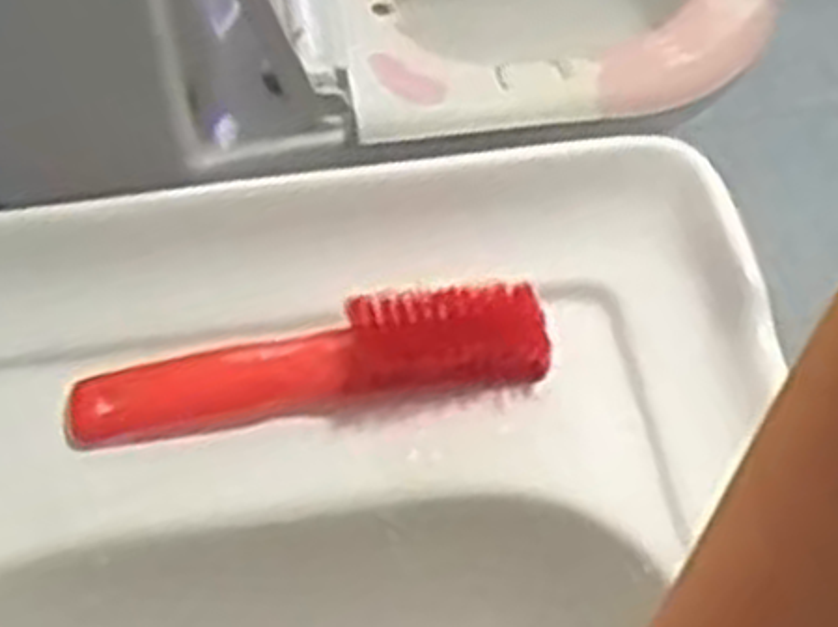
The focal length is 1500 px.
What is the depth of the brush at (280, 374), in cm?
60.3
